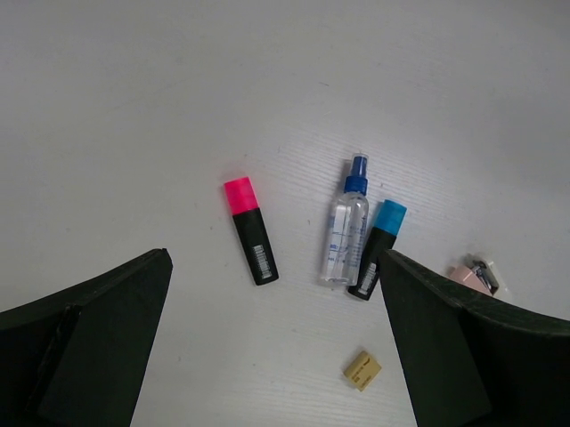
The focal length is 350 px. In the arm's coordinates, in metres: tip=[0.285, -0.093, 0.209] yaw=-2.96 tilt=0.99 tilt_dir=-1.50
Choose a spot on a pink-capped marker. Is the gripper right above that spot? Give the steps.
Pink-capped marker: pixel (252, 245)
Going straight down, the gripper lands at: (249, 254)
Offset right in the image ≈ 0.004 m
Offset up in the image ≈ 0.008 m
Image right, in the arm's axes = (cos(yaw), sin(yaw)) = (cos(-2.96), sin(-2.96)) = (-0.984, -0.181)
Image up, in the arm's axes = (-sin(yaw), cos(yaw)) = (0.181, -0.984)
Move = offset right × image right + offset up × image up = 0.004 × (-0.984, -0.181) + 0.008 × (0.181, -0.984) = (-0.002, -0.009) m
New position = tip + move = (0.285, -0.093) + (-0.002, -0.009) = (0.283, -0.102) m
Distance to move = √((-0.002)² + (-0.009)²) = 0.009 m
Lined up (within 0.02 m)? 0.009 < 0.02, so yes
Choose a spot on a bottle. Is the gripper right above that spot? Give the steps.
Bottle: pixel (343, 238)
Going straight down, the gripper lands at: (249, 254)
Offset right in the image ≈ 0.092 m
Offset up in the image ≈ 0.015 m
Image right, in the arm's axes = (cos(yaw), sin(yaw)) = (cos(-2.96), sin(-2.96)) = (-0.984, -0.181)
Image up, in the arm's axes = (-sin(yaw), cos(yaw)) = (0.181, -0.984)
Move = offset right × image right + offset up × image up = 0.092 × (-0.984, -0.181) + 0.015 × (0.181, -0.984) = (-0.088, -0.031) m
New position = tip + move = (0.285, -0.093) + (-0.088, -0.031) = (0.197, -0.124) m
Distance to move = √((-0.088)² + (-0.031)²) = 0.093 m
Lined up (within 0.02 m)? 0.093 ≥ 0.02, so no
